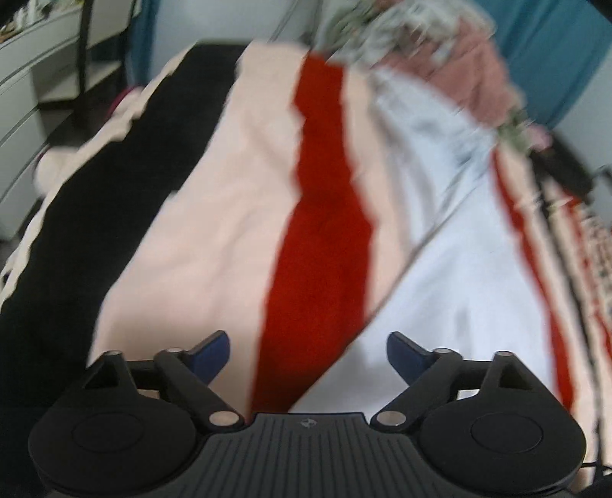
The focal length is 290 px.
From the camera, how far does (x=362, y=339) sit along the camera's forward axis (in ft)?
0.684

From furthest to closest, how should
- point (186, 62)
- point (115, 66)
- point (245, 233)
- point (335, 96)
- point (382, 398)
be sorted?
point (115, 66), point (335, 96), point (186, 62), point (245, 233), point (382, 398)

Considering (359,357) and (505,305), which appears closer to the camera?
(359,357)

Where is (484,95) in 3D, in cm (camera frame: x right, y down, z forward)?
(72.8, -71.0, 85.2)

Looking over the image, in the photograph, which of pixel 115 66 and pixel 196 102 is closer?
pixel 196 102

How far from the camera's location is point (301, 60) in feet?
1.388

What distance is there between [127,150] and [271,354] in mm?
219

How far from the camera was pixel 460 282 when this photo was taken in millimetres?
266

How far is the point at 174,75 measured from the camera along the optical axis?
0.281 m

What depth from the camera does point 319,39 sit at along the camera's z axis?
3.673 ft

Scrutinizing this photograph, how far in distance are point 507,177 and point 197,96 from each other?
61.5 centimetres

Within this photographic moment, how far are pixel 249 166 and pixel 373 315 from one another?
0.182 meters

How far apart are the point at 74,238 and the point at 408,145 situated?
41.3 centimetres

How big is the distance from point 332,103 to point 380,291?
30.5 cm

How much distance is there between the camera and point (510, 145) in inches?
40.61

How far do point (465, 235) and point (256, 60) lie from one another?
0.421 m

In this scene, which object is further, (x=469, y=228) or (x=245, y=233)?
(x=469, y=228)

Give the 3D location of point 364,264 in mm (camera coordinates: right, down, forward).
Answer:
(48, -2, 243)

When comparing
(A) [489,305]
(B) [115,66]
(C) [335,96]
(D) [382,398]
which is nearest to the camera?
(D) [382,398]

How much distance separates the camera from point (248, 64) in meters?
0.363

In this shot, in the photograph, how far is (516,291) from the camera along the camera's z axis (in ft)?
0.933

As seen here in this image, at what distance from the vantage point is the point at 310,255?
9.27 inches

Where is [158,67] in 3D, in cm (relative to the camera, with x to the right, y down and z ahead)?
(-92.6, -123.5, 124.8)
